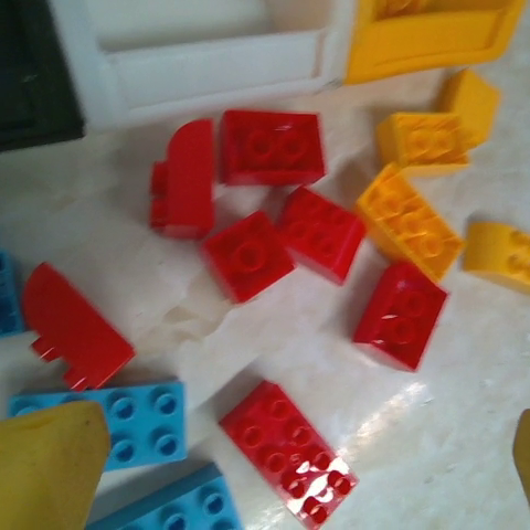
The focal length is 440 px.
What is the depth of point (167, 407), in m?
0.18
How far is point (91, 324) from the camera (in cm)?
16.0
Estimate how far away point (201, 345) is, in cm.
20.4
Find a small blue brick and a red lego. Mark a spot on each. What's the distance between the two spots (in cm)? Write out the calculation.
Small blue brick: pixel (145, 414), depth ≈ 17.4 cm
Red lego: pixel (311, 479), depth ≈ 19.8 cm
Gap across the image ≈ 7.7 cm
Depth gap = 19.8 − 17.4 = 2.4 cm
Total distance = √(gap across the image² + depth gap²) = √(7.7² + 2.4²) = 8.1 cm
